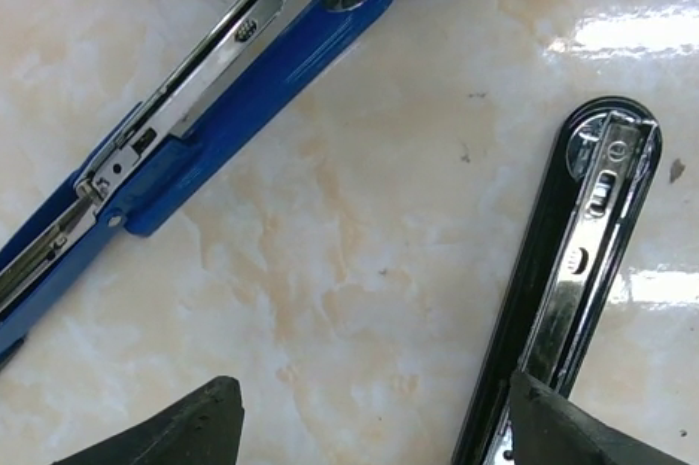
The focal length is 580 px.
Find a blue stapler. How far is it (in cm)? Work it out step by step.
Pixel: (154, 182)
Endpoints: (97, 146), (166, 218)
Size in the image = √((166 − 97)² + (218 − 146)²) = 100 px
True size ≈ 3.8 cm
Depth = focal length × true size ÷ size in the image = 580 × 3.8 ÷ 100 = 22.0 cm
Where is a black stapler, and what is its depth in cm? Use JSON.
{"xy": [555, 333], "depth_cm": 19.7}
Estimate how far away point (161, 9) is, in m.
0.24
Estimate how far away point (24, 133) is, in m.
0.26
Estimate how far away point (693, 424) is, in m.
0.22
